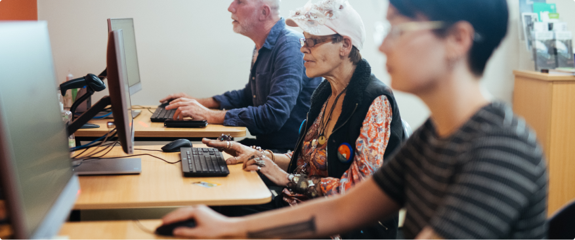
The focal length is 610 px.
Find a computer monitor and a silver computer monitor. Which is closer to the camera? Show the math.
Computer monitor: at (117, 112), depth: about 151.4 cm
Silver computer monitor: at (128, 50), depth: about 245.5 cm
Comparison: 151.4 < 245.5
Closer: computer monitor
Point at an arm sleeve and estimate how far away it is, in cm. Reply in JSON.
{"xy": [365, 149], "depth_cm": 160.5}
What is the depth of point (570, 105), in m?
2.87
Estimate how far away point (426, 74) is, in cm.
108.3
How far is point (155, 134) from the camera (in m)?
2.21
